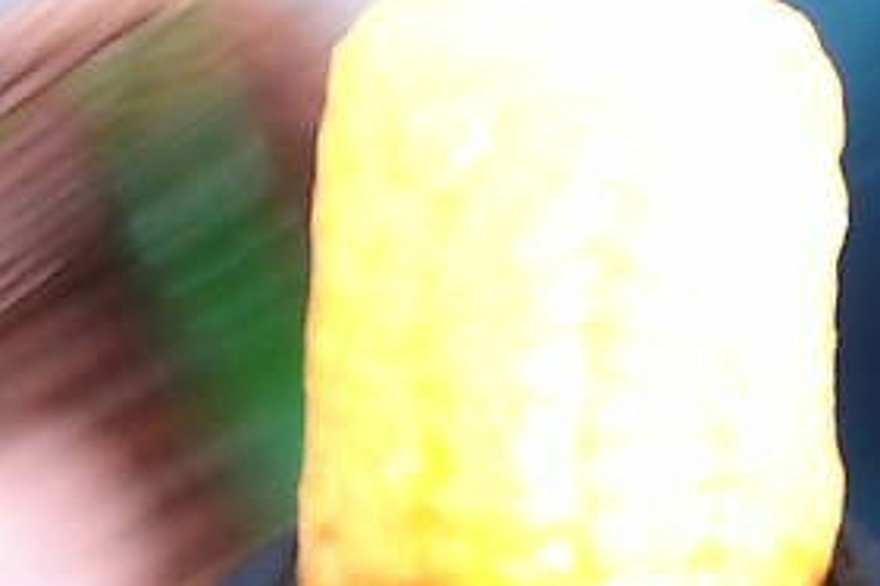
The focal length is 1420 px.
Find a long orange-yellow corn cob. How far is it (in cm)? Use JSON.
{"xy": [574, 471], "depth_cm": 9.1}
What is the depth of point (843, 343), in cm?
33.6
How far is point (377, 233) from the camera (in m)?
0.097
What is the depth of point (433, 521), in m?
0.093
